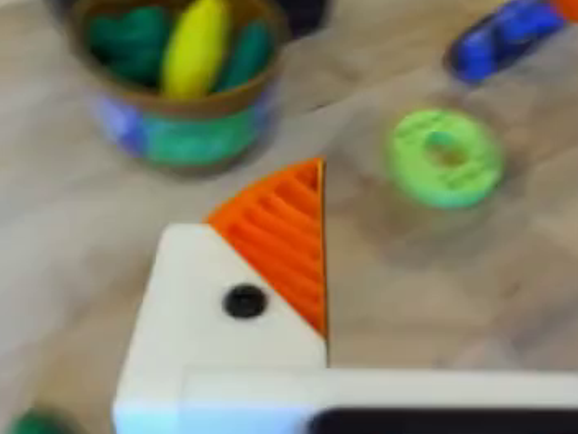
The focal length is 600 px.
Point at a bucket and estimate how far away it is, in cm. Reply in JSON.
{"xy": [189, 135], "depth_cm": 39.2}
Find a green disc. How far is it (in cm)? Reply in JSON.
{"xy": [445, 153], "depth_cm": 49.1}
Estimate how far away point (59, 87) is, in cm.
48.2
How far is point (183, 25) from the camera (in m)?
0.404
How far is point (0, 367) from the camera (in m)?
0.347
